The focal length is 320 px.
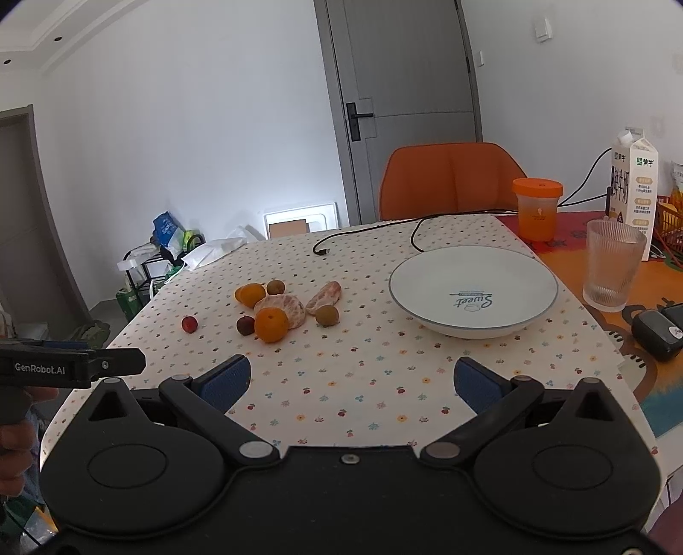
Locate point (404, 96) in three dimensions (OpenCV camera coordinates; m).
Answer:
(0.316, -1.096, 1.631)

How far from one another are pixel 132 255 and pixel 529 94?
252.9 centimetres

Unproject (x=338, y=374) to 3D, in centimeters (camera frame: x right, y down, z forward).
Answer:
(-1.3, 9.2, 31.2)

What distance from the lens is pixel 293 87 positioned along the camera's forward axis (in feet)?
5.32

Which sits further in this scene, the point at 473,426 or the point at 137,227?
the point at 137,227

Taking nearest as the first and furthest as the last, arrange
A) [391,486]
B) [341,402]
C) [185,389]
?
1. [391,486]
2. [185,389]
3. [341,402]

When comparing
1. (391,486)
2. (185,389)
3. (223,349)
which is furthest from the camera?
(223,349)

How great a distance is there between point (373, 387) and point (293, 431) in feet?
0.28

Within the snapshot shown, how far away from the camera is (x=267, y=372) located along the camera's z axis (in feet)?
1.07

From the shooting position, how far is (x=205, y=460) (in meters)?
0.05

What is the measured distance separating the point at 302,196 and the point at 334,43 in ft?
3.25

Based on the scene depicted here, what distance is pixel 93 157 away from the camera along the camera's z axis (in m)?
1.72

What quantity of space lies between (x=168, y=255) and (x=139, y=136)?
0.90 meters

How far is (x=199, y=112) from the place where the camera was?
5.462 ft

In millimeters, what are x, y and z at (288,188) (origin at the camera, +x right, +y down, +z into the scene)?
(-388, -583, 1903)

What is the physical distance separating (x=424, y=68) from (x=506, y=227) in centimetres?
150.1

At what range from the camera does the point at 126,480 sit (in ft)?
0.12

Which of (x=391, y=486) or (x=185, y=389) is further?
(x=185, y=389)

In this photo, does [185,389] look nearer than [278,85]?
Yes

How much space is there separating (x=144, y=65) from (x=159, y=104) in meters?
0.36

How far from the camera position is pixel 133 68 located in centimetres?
145.9

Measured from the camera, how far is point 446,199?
0.91m

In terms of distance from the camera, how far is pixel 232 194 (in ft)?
6.29
